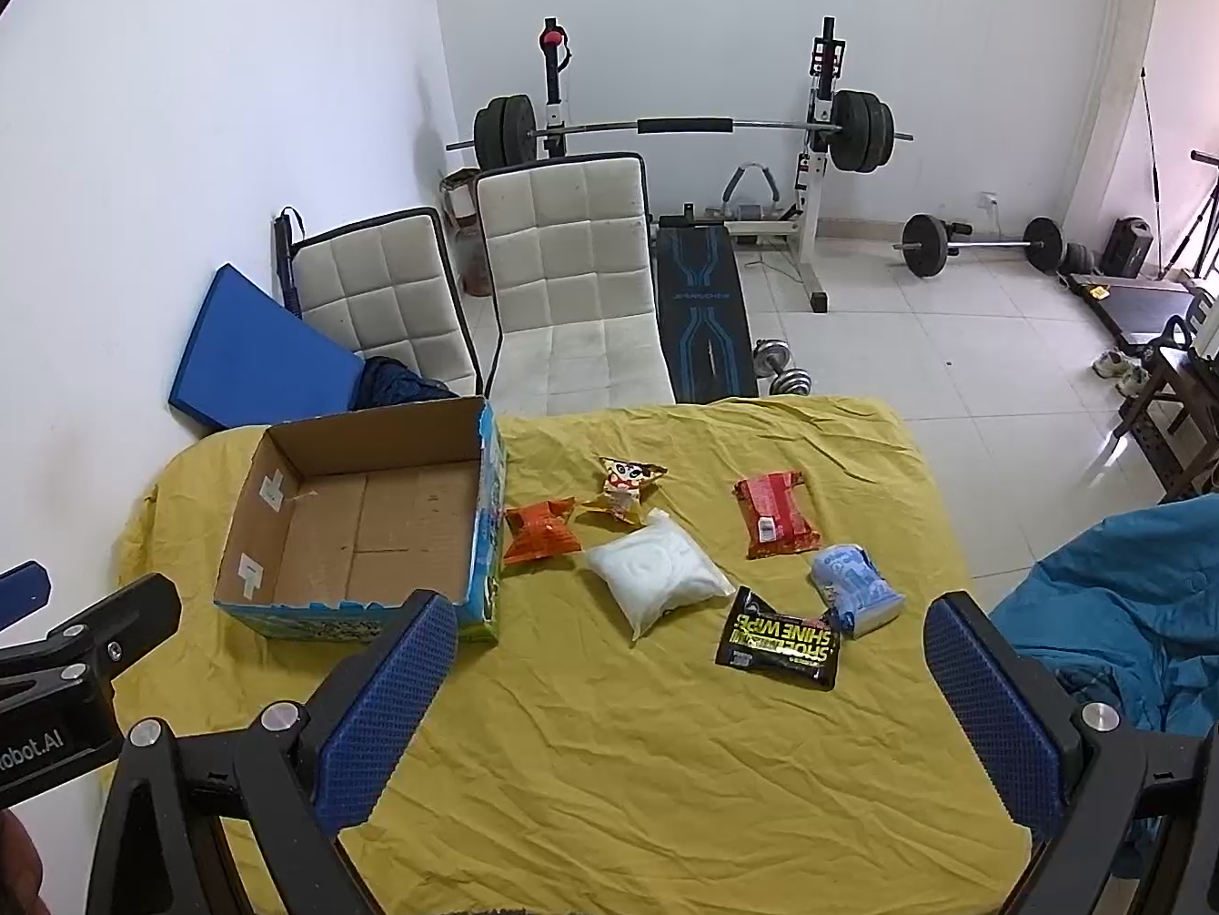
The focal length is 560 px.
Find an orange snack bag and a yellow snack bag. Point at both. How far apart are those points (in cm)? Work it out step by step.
Orange snack bag: pixel (538, 532), depth: about 57.2 cm
Yellow snack bag: pixel (627, 485), depth: about 61.7 cm
Gap across the image: about 10.2 cm
Depth gap = 61.7 - 57.2 = 4.5 cm
Straight-line distance = sqrt(gap across the image^2 + depth gap^2) = sqrt(10.2^2 + 4.5^2) = 11.1 cm
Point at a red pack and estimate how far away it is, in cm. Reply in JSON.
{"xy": [774, 513], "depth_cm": 60.8}
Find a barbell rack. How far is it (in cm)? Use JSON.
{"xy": [687, 127], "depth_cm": 172.5}
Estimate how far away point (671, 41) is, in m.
1.73
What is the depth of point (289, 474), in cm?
61.0
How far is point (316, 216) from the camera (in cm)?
106.5
